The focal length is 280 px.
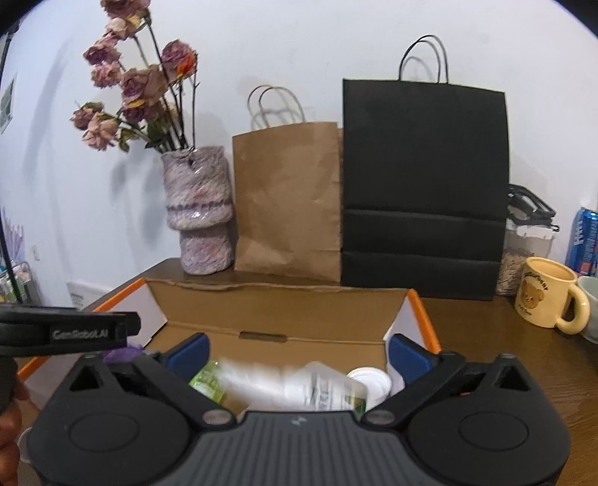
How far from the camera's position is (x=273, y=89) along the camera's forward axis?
0.457 metres

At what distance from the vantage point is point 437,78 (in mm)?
371

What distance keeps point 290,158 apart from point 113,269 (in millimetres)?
723

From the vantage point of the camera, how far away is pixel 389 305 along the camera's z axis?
0.932ft

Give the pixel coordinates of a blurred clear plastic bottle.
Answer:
[283, 385]

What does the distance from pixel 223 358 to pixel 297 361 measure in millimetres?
83

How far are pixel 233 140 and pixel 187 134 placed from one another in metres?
0.123

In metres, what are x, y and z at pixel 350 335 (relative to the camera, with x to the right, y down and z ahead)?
(0.056, 0.074, 0.307)

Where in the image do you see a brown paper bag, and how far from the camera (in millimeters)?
(287,202), 468 millimeters

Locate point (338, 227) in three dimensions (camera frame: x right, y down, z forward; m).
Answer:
(0.063, -0.070, 0.454)

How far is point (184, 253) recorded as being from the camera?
1.708 feet

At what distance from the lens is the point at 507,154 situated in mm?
293

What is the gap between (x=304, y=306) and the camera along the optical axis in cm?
30.4

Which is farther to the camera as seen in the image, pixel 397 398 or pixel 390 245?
pixel 390 245

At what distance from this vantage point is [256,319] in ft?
1.063

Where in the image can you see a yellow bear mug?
(545, 299)

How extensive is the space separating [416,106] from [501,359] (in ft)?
1.229

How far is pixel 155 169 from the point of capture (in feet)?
1.977

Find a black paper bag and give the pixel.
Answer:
(422, 187)

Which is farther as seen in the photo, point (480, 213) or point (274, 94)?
point (274, 94)

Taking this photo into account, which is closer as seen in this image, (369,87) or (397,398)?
(397,398)
